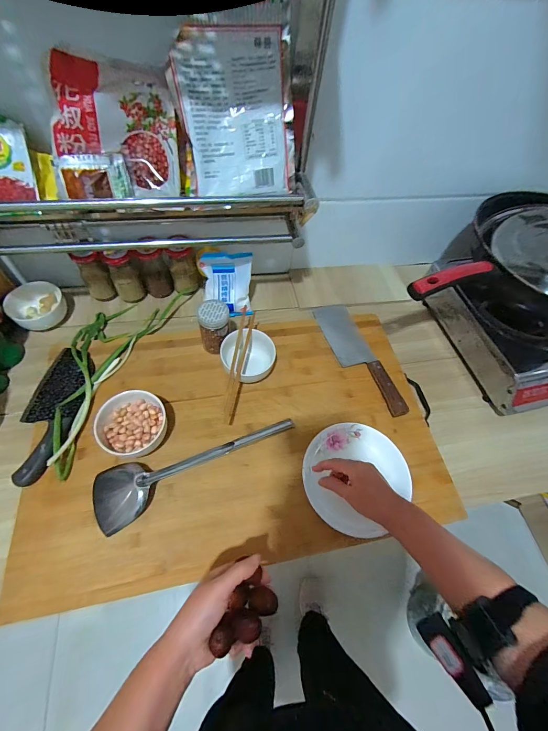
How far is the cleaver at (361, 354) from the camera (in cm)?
65.4
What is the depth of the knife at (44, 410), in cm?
54.1
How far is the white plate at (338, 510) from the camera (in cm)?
51.3
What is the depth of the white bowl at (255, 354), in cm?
60.8
